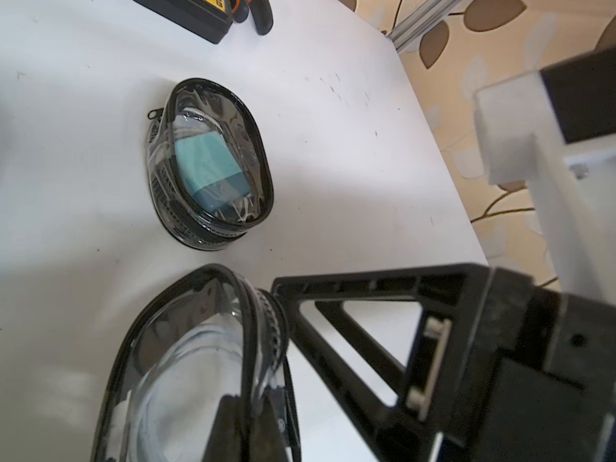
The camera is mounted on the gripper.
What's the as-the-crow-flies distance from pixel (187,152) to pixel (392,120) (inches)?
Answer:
17.1
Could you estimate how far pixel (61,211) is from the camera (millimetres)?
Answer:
147
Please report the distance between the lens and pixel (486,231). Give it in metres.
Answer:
0.700
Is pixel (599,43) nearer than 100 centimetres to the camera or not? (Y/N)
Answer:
Y.
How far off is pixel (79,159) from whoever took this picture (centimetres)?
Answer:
16.3
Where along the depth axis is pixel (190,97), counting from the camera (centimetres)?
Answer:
19.9
